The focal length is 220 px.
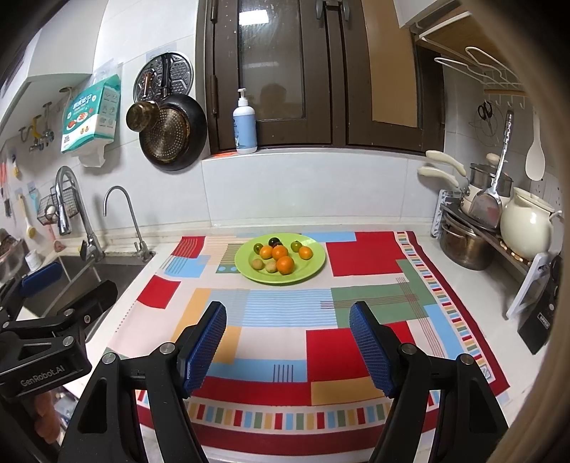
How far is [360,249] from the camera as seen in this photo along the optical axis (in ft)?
1.858

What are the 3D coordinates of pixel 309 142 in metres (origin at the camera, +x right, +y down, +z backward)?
(0.059, -0.295, -0.583)

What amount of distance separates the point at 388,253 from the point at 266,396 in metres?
0.464

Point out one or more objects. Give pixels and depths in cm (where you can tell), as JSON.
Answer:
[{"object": "cream jug", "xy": [527, 228]}, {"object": "colourful patchwork cloth", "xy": [285, 310], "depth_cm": 39.6}, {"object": "green plate", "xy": [314, 265], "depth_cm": 49.2}]

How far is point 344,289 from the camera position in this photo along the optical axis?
1.442 ft

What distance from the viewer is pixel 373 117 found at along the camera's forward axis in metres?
0.538

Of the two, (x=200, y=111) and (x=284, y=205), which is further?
(x=284, y=205)

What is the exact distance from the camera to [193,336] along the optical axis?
0.077m

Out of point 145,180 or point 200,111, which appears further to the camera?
point 145,180

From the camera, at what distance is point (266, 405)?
235 millimetres

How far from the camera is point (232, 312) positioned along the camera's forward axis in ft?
1.290

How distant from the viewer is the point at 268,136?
577 millimetres

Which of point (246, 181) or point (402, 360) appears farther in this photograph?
point (246, 181)

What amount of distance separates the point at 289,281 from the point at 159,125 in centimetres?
52.9

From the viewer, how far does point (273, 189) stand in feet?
1.931

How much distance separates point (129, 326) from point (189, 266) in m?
0.234

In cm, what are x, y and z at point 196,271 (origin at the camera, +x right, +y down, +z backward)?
(-23.0, 6.6, -51.1)

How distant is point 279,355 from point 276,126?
0.568m
